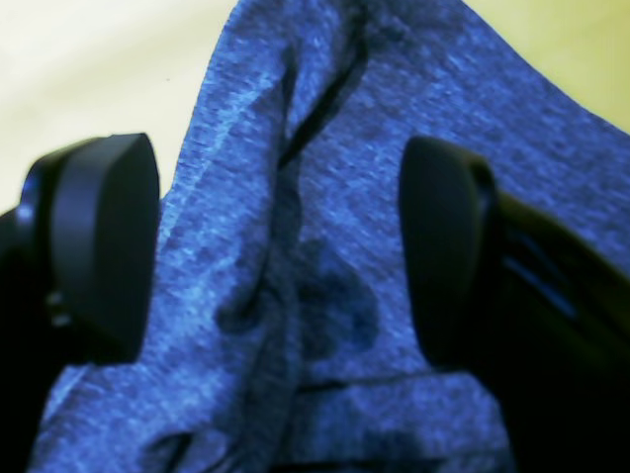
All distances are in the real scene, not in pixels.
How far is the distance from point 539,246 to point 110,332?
0.067 meters

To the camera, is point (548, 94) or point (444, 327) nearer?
point (444, 327)

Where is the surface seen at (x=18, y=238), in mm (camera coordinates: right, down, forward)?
(-44, 0, 79)

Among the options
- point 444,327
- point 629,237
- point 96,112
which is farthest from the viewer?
point 96,112

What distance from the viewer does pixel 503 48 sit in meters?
0.170

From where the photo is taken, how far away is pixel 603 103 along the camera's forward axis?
0.162 meters

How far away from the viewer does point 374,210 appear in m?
0.182

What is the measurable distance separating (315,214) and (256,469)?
0.270 ft

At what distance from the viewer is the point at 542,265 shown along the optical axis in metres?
0.074

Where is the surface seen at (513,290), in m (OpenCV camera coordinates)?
(0.028, 0.008, 0.079)

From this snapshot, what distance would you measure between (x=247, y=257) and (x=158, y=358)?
0.042m

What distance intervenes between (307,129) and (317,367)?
0.080 metres

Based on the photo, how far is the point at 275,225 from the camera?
18.5cm

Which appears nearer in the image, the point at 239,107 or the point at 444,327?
the point at 444,327

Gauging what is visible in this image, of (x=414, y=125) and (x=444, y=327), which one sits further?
(x=414, y=125)

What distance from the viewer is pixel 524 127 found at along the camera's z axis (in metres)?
0.166

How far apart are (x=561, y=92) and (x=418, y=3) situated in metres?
0.052

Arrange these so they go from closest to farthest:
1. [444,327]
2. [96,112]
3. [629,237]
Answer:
[444,327], [629,237], [96,112]

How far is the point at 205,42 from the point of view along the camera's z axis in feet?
0.684

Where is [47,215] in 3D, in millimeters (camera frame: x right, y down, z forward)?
(-39, -3, 79)

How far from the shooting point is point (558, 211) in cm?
16.1

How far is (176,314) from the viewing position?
0.169m

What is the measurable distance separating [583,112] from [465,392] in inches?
3.51
